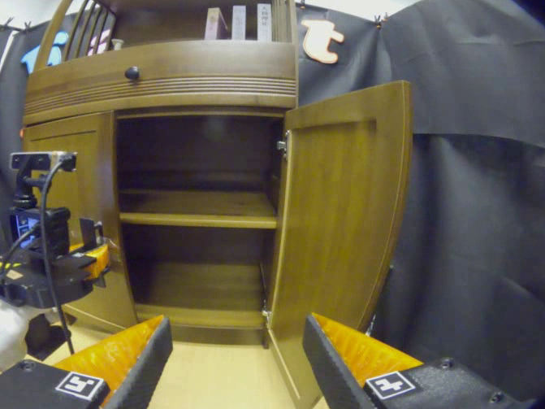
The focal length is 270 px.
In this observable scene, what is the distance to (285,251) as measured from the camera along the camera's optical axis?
1.321 feet

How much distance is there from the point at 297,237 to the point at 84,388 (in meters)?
0.319

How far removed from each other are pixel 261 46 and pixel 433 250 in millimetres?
857

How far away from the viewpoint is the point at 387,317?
3.263ft

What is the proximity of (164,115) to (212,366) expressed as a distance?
527 millimetres

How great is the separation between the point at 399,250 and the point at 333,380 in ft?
3.413

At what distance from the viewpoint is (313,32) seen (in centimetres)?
83.0

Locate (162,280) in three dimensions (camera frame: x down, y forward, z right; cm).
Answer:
(21.4, 58.1, -27.3)

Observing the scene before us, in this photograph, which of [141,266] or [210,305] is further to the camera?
[141,266]

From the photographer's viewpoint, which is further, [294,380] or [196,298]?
[196,298]

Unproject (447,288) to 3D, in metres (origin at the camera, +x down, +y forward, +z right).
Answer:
(0.294, 0.676, 0.596)

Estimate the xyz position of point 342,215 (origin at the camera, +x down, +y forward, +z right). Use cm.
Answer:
(1.1, 23.9, 6.6)

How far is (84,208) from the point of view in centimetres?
33.2

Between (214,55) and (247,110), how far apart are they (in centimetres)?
11.7

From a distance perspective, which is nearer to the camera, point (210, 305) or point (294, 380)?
point (294, 380)

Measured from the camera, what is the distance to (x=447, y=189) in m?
0.713

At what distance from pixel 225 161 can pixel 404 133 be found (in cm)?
56.1

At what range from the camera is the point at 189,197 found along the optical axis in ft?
1.705

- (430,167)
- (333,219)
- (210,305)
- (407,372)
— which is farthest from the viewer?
(430,167)

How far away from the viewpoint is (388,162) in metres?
0.171

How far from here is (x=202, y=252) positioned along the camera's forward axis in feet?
2.320

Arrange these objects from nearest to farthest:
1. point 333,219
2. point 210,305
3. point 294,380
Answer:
point 333,219 < point 294,380 < point 210,305

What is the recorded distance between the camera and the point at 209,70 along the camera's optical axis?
33.7 cm
